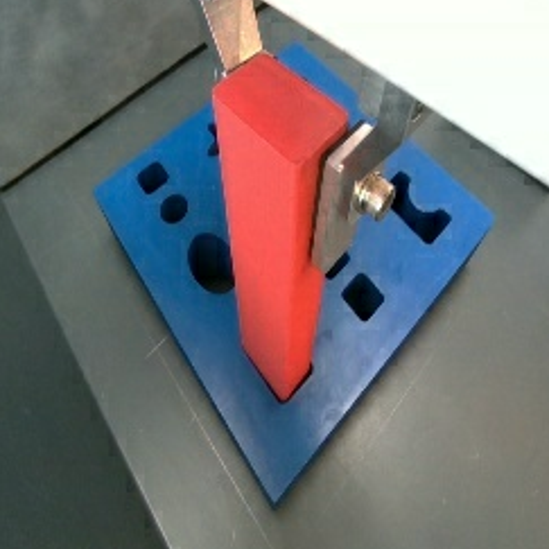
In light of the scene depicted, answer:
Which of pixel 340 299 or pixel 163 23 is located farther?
pixel 163 23

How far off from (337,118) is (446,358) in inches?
8.80

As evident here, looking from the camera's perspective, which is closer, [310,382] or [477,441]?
[310,382]

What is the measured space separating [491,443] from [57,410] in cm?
30.3

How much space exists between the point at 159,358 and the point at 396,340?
7.11 inches

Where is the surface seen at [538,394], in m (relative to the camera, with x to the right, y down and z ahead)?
(0.202, 0.069, 0.274)

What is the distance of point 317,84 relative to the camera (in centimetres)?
33.7

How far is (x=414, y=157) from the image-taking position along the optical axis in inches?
11.79

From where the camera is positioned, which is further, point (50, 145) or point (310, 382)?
point (50, 145)

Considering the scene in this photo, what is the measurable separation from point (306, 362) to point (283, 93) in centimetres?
13.1

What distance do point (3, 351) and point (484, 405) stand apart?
337mm

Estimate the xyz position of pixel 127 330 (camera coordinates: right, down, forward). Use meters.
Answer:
(-0.123, 0.035, 0.291)

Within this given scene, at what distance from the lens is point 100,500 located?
8.16 inches

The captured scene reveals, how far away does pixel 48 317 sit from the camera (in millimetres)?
286

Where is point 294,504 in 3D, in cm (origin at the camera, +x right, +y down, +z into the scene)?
(1.4, 11.9, 24.2)

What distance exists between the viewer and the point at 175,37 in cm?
41.6

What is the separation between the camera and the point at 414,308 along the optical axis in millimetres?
246

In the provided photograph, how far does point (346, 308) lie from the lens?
0.803ft

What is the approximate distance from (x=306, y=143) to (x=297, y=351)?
0.340ft

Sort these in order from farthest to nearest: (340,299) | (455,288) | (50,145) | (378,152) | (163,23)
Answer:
(163,23)
(50,145)
(455,288)
(340,299)
(378,152)

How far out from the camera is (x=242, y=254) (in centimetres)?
16.8

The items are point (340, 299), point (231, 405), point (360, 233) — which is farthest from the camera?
point (360, 233)

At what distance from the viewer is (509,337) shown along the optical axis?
29.1cm
